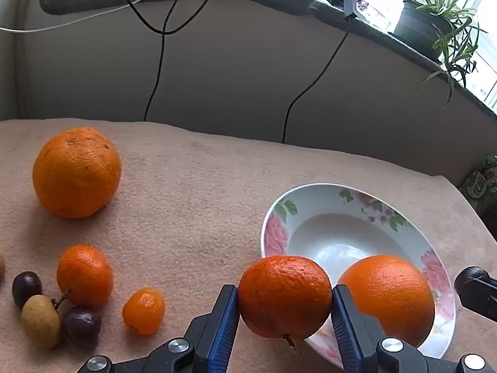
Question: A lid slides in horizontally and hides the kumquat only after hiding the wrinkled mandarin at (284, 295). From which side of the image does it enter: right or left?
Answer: right

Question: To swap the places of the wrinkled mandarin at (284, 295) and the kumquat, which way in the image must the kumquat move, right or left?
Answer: right

